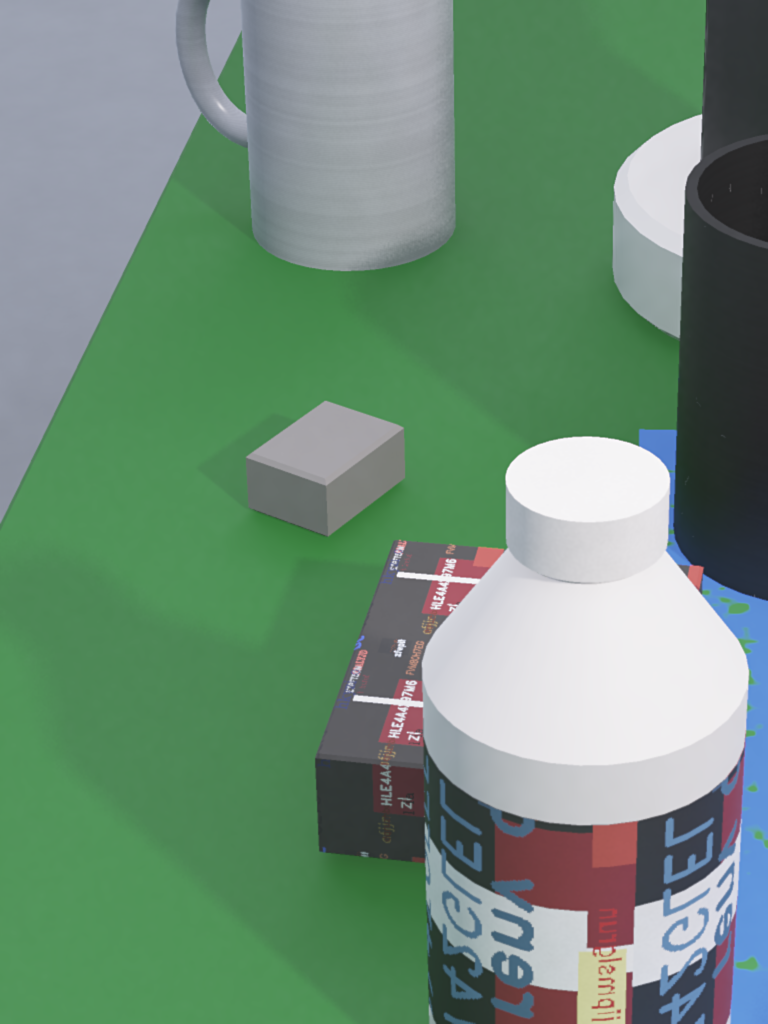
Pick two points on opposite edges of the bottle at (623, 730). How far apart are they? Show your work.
True size ≈ 6.1 cm
Edges: (423, 730), (745, 730)
Size in the image = 745 - 423 = 322 px
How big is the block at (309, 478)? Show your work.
True size ≈ 4.2 cm
Edges: (264, 513), (387, 421)
Size in the image = √((387 - 264)² + (513 - 421)²) = 154 px
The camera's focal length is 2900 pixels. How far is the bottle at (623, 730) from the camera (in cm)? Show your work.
Depth = focal length × true size / size in the image = 2900 × 6.1 / 322 = 54.9 cm
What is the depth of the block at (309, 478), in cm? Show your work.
Depth = focal length × true size / size in the image = 2900 × 4.2 / 154 = 79.1 cm
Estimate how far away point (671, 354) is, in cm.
86.1
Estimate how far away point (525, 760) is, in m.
0.531
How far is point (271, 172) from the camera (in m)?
0.906
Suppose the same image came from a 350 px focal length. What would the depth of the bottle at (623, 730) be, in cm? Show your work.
Depth = focal length × true size / size in the image = 350 × 6.1 / 322 = 6.6 cm
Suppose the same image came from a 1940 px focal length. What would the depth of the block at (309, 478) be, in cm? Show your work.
Depth = focal length × true size / size in the image = 1940 × 4.2 / 154 = 52.9 cm
